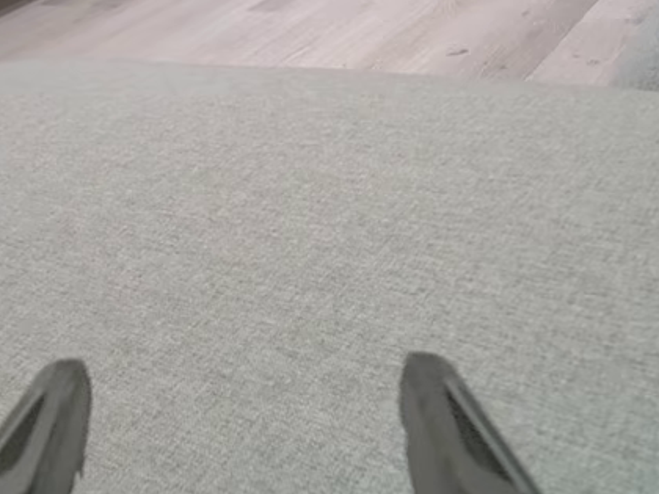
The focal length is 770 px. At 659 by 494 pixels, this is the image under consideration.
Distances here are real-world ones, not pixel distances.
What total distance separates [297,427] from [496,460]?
10.0cm

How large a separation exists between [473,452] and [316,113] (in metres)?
0.276

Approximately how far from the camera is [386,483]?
0.543 ft

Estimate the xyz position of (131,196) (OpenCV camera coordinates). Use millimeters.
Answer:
(-77, -20, 297)

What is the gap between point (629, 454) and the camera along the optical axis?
0.165m

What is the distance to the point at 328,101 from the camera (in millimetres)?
367

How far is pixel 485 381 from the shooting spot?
18.7 cm

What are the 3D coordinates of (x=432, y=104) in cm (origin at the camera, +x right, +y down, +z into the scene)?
(4.3, -6.1, 34.8)

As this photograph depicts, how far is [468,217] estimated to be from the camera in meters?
0.251

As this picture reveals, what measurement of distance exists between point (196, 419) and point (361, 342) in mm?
48

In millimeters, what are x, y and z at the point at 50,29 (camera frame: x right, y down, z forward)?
(-688, -539, 1898)

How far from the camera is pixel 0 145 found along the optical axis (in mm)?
372

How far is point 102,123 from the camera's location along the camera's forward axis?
1.229 ft

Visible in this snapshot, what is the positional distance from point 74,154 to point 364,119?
0.130m

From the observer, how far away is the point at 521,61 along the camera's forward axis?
132.5 cm

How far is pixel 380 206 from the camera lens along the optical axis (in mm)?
264
